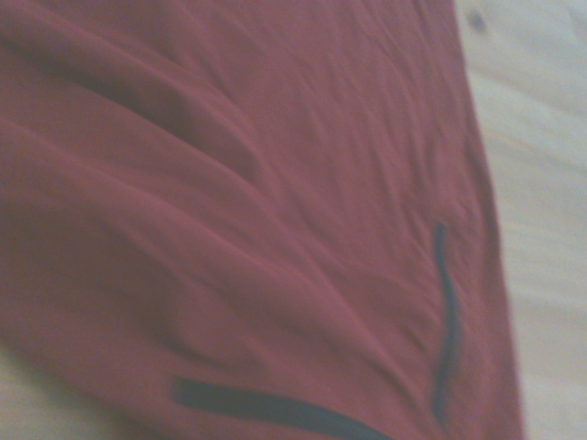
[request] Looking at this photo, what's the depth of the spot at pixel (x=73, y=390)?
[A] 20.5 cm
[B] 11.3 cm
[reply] [A]
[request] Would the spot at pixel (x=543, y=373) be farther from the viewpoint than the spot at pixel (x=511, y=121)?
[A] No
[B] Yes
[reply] [A]
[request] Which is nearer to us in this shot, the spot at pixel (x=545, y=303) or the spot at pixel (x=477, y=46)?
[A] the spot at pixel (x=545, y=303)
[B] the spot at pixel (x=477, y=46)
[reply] [A]
